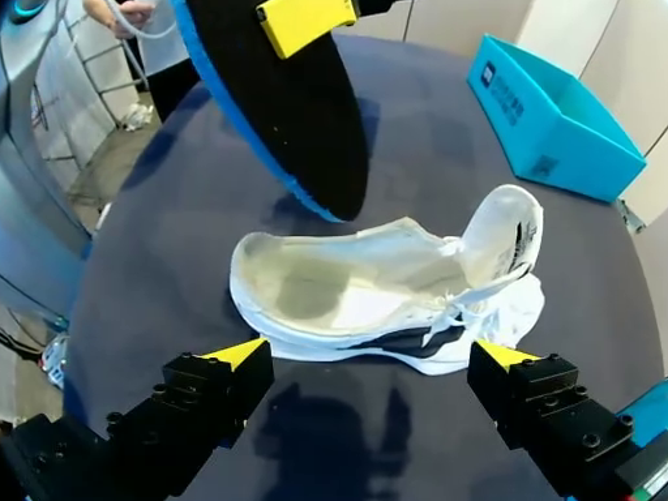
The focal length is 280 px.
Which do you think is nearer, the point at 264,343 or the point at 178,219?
the point at 264,343

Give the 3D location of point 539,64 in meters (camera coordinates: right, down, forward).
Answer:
(0.503, -0.481, 0.429)

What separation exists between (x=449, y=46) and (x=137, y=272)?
1.996 m

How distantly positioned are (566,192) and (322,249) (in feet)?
1.538

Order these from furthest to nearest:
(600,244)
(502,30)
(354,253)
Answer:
1. (502,30)
2. (600,244)
3. (354,253)

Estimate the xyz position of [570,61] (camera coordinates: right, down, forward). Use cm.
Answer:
(149.8, -126.2, 95.6)

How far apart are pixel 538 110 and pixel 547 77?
14.92 inches

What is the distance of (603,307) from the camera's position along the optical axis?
254 millimetres

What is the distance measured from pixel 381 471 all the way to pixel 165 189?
1.399 ft

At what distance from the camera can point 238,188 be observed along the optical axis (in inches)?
13.22

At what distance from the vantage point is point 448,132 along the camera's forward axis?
16.15 inches

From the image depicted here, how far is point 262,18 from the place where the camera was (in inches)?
2.31

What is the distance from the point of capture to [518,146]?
35.4 cm

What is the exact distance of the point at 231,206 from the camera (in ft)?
1.055

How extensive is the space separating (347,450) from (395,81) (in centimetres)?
62.5

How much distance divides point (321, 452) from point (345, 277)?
163 mm

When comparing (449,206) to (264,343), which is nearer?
(264,343)

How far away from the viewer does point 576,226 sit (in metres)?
0.325

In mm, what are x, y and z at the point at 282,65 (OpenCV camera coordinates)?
(-19, -58, 73)

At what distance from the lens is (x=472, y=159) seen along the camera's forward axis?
37.9 cm

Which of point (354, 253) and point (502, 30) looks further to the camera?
point (502, 30)

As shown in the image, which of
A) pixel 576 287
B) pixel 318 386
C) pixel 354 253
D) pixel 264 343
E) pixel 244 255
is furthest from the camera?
pixel 576 287

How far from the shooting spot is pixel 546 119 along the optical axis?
27.6 centimetres
